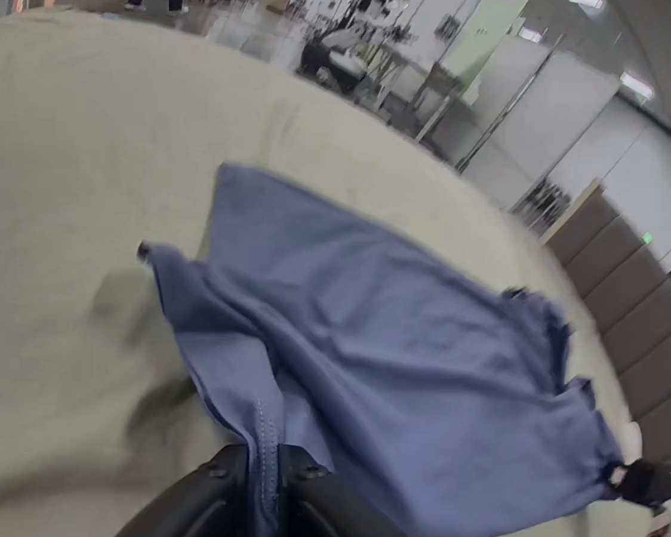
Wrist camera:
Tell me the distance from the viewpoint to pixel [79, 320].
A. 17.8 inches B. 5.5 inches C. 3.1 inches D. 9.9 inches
B

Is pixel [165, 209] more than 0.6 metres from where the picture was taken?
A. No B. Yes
A

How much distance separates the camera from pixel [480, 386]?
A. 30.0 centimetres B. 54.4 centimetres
A

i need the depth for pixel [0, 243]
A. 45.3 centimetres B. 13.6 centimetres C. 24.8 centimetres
B

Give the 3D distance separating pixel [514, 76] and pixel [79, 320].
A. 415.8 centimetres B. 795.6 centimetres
A

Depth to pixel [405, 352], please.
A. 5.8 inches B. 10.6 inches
B

